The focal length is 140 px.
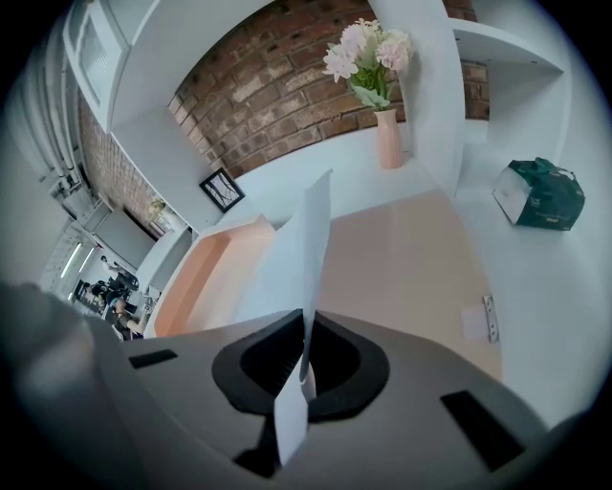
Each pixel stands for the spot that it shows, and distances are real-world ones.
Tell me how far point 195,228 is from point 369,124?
677 millimetres

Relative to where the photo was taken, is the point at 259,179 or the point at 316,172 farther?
the point at 259,179

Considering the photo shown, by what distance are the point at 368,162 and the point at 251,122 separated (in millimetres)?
421

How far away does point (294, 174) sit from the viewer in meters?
0.459

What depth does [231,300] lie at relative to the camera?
9.15 inches

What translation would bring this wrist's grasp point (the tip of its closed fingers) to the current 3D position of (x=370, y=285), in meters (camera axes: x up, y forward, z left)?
(0.001, 0.049, -0.081)

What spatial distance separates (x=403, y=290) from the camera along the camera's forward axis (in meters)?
0.135

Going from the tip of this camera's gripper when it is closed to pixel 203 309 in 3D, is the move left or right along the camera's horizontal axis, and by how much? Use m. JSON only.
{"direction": "left", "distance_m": 0.204}

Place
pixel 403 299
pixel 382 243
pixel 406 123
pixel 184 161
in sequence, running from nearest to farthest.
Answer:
pixel 403 299 → pixel 382 243 → pixel 406 123 → pixel 184 161

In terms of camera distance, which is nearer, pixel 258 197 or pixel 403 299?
pixel 403 299

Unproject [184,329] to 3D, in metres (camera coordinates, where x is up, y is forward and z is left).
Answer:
(-0.191, 0.227, 0.263)

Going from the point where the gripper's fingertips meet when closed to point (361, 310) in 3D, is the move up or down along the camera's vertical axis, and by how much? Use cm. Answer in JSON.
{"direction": "down", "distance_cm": 2.1}

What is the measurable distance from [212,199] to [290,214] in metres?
0.397

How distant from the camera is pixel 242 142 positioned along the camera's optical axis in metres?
0.472

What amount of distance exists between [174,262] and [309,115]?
1104 millimetres

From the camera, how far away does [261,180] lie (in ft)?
1.660

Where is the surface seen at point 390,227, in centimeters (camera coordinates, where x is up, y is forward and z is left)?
(2.1, 19.6, -12.5)

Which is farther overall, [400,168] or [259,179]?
[259,179]

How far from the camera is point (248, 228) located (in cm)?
29.2

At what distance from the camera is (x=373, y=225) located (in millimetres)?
213

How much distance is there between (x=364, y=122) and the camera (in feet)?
1.143

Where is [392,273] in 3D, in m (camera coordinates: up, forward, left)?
(-0.038, 0.153, -0.101)

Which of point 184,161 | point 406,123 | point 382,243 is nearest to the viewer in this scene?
point 382,243

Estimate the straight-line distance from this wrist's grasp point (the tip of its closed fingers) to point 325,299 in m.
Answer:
0.073

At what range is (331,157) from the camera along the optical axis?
0.391m

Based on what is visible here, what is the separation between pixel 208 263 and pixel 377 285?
367 millimetres

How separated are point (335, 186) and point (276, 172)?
24.3 centimetres
